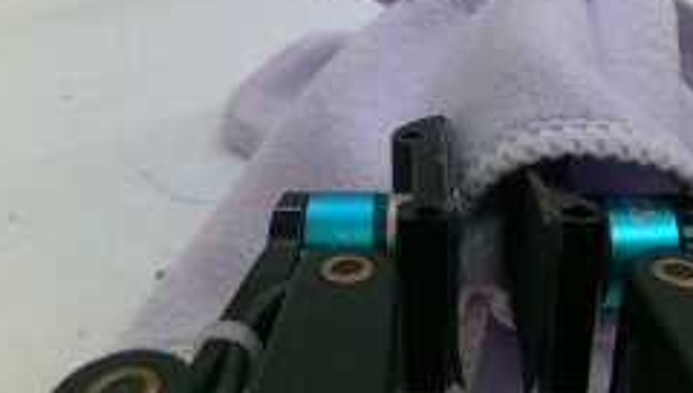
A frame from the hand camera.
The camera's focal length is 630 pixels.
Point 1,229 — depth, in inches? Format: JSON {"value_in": 8.5}
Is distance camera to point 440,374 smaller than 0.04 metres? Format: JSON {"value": false}
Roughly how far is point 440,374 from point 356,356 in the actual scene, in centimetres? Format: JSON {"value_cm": 2.7}
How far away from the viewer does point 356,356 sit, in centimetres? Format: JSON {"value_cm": 5.9}
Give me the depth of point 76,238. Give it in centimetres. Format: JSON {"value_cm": 21.4}
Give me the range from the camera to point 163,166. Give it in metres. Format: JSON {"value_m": 0.243}
